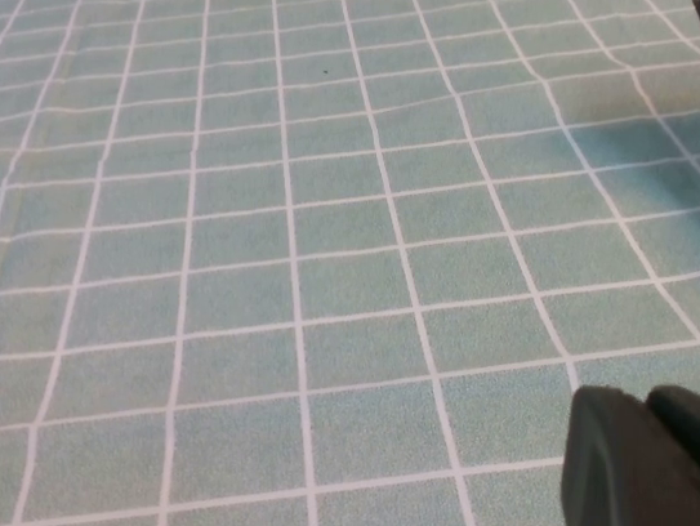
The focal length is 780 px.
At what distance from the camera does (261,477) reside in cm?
25.6

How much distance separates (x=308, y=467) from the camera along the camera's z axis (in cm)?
25.7

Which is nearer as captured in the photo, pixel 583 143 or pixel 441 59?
pixel 583 143

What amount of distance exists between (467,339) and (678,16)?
308 millimetres

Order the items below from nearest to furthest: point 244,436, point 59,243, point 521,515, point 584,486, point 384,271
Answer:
point 584,486
point 521,515
point 244,436
point 384,271
point 59,243

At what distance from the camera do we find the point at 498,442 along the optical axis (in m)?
0.260

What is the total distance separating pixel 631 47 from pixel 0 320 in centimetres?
37.1

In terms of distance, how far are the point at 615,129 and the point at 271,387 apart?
9.00 inches

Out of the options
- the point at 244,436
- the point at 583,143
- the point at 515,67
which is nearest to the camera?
the point at 244,436

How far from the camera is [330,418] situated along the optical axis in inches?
10.72

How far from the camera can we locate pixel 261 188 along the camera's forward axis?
38.4 cm

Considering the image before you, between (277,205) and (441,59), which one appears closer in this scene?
(277,205)

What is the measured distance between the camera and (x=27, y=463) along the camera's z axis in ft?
0.875

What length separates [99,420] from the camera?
0.914 feet

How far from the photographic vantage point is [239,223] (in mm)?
363

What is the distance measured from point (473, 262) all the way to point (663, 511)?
25.8 centimetres

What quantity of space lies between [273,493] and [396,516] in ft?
0.132

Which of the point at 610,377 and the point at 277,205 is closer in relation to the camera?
the point at 610,377

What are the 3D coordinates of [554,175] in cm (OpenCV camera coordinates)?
(9.7, -4.1, 37.5)

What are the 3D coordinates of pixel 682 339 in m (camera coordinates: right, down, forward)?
(0.121, 0.028, 0.289)

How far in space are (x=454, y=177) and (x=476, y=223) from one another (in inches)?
1.47

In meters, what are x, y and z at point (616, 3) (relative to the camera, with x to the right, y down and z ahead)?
(0.170, -0.165, 0.513)

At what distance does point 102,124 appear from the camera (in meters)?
0.443
